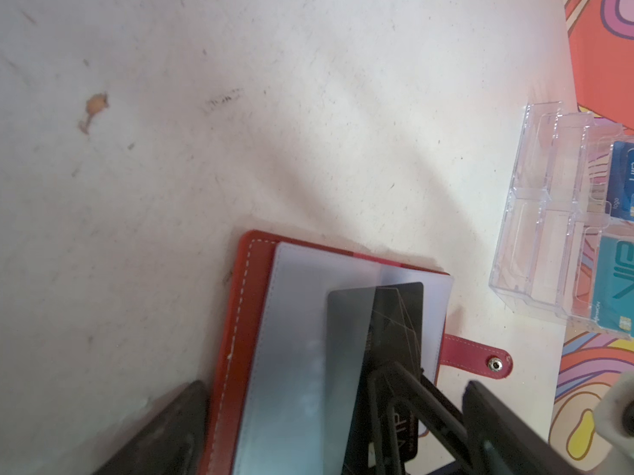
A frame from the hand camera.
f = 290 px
Query: The point at (563,449) and the point at (268,292): which is further from the camera?
Result: the point at (563,449)
Query: In this image, is the point at (14,402) over 17 cm away from the camera? Return a boolean.
Result: false
Query: How far off is the point at (563,449) from the point at (295,232) in cm?
Result: 77 cm
Query: What is the depth value of the point at (401,8) in cm?
Result: 15 cm
Query: Guess how far the point at (230,280) is from the lens. In cm, please.
Result: 10 cm
Query: Distance of the point at (295,232) from the lens in cm?
Result: 12 cm
Query: how far away is the point at (14,402) from the point at (401,8)
In cm, please.
Result: 21 cm
